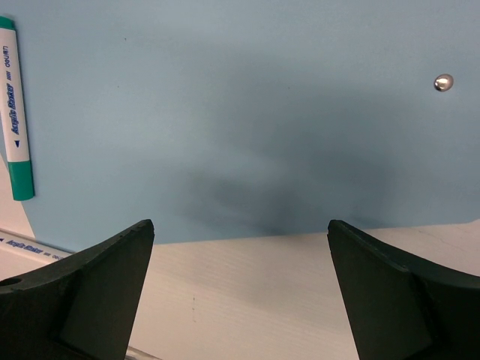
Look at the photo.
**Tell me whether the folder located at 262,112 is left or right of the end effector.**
right

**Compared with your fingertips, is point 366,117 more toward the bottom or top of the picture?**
top

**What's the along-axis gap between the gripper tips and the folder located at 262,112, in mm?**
57

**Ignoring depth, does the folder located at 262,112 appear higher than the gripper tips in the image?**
yes

